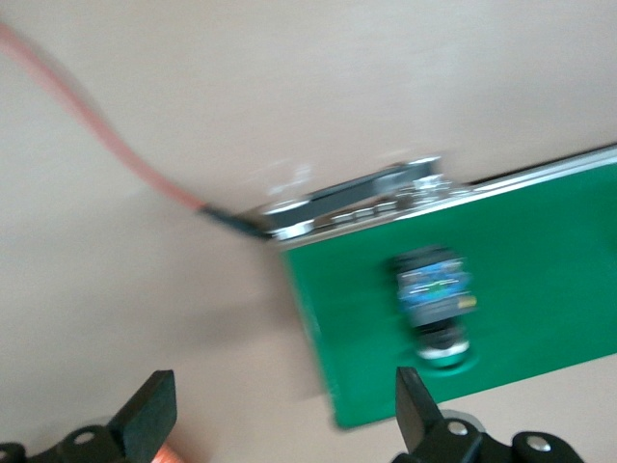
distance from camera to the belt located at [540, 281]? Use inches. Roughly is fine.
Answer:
10 inches
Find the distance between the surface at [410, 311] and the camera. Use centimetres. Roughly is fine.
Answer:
26 centimetres
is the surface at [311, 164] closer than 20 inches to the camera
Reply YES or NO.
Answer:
YES
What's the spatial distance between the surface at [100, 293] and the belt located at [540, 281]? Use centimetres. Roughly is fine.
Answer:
34 centimetres
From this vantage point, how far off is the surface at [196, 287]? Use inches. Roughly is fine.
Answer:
12 inches
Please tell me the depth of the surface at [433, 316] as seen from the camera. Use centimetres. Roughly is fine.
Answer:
25 centimetres
